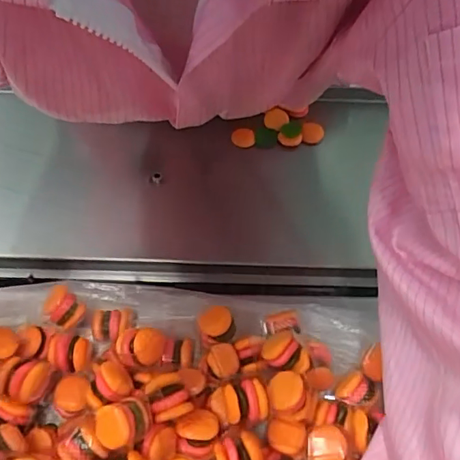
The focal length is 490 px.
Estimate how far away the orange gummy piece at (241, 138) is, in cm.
56.2
